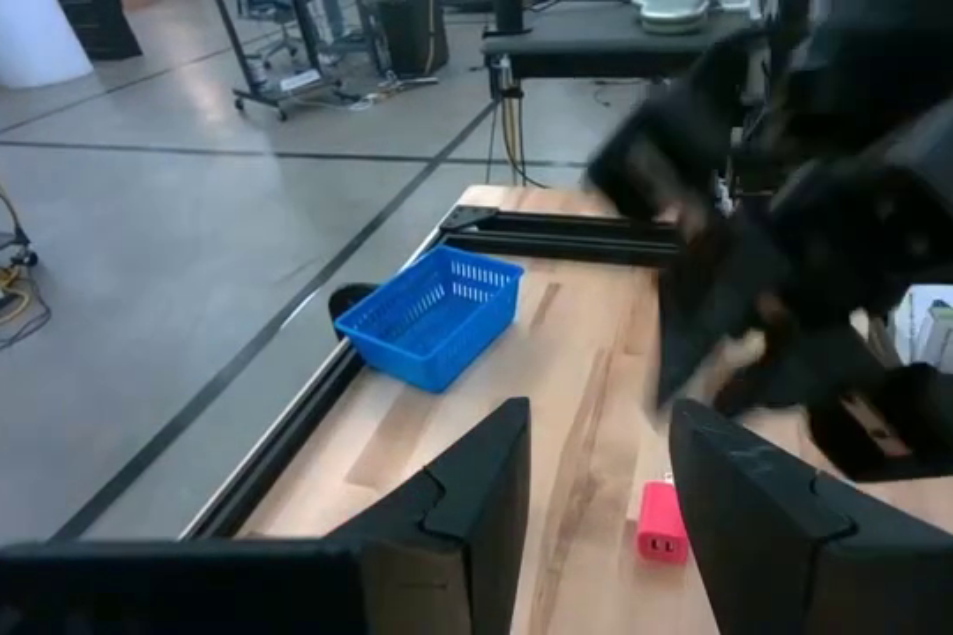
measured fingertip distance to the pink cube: 27.7 centimetres
